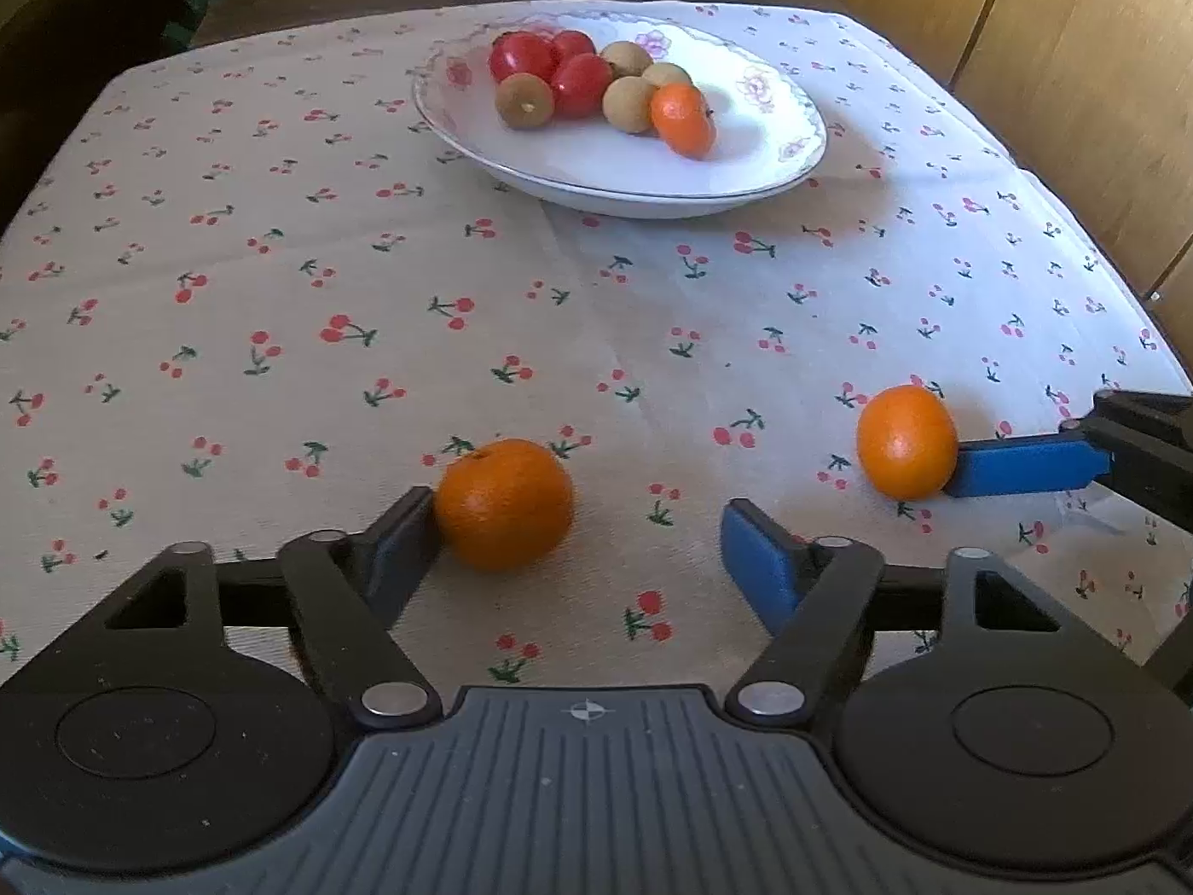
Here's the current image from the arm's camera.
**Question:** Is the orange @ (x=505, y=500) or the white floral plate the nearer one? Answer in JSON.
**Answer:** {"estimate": "orange"}

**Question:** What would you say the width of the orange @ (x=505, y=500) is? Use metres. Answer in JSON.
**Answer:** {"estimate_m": 0.032}

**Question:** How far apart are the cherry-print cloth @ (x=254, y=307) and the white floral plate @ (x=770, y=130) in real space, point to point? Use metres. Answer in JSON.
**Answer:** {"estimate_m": 0.235}

